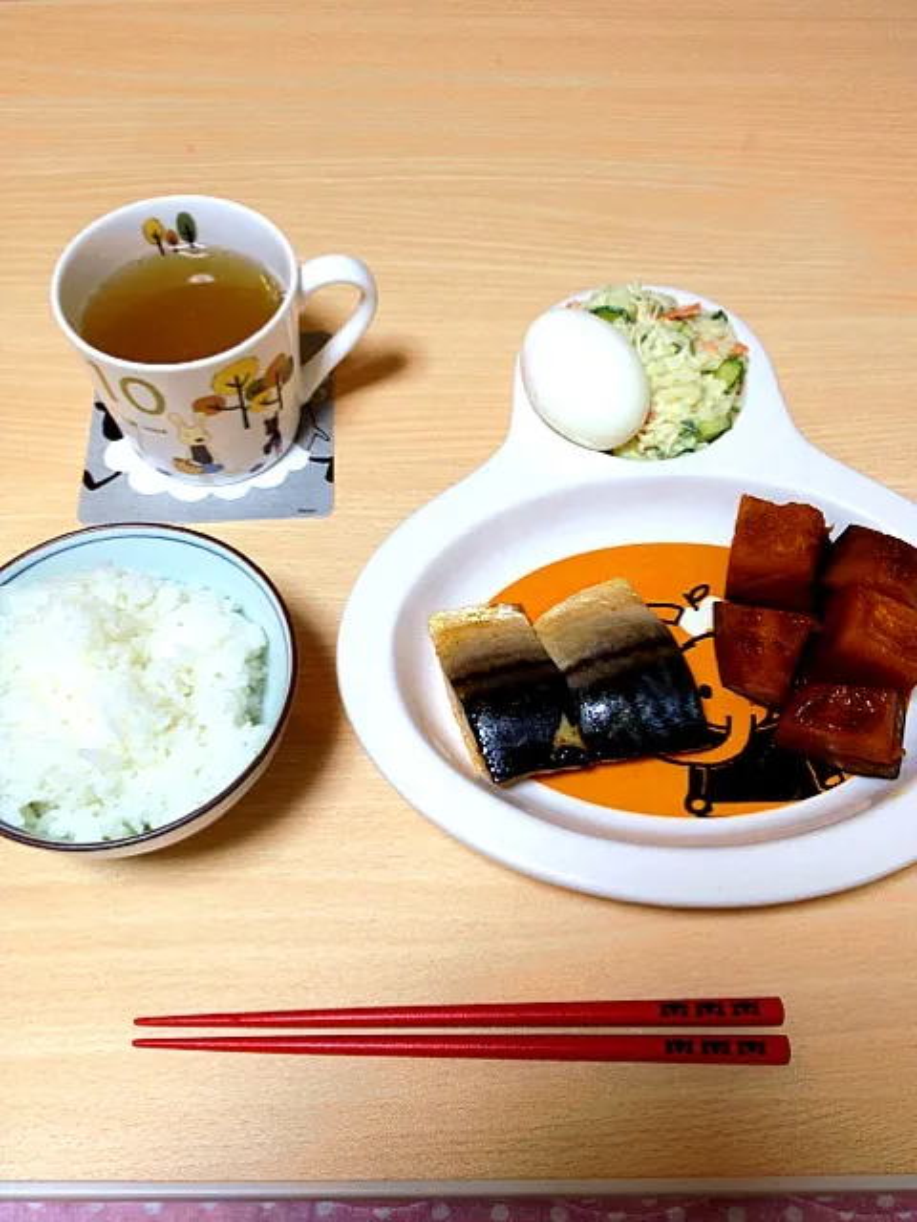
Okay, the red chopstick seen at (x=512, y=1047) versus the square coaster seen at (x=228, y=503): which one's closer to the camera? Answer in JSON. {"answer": "red chopstick"}
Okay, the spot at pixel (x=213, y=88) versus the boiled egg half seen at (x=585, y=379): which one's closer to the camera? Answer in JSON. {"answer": "boiled egg half seen at (x=585, y=379)"}
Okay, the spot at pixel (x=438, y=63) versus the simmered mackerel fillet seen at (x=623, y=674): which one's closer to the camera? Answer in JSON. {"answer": "simmered mackerel fillet seen at (x=623, y=674)"}
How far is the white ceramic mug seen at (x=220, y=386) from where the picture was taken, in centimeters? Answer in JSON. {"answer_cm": 55.4}
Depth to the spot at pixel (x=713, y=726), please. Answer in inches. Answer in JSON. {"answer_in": 21.9}
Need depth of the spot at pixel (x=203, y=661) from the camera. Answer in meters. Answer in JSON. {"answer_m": 0.522}
